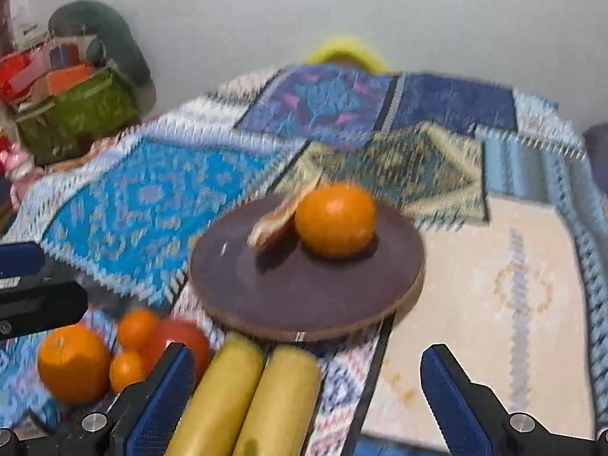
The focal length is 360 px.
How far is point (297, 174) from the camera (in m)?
0.424
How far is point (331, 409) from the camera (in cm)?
21.0
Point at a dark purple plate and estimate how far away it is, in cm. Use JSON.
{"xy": [316, 294], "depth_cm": 27.5}
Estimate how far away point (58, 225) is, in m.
0.349
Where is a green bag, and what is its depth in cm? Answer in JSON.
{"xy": [78, 113], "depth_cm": 118.0}
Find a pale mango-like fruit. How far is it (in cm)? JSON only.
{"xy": [275, 223], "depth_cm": 28.0}
